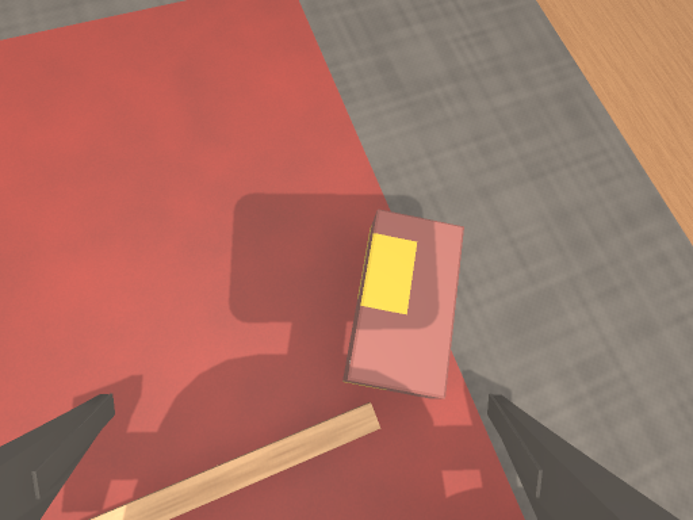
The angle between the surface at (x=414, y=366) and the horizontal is 0 degrees.
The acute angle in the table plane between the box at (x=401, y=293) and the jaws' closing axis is 80 degrees.
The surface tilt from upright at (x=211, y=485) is 90 degrees.
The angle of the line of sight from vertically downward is 18 degrees.
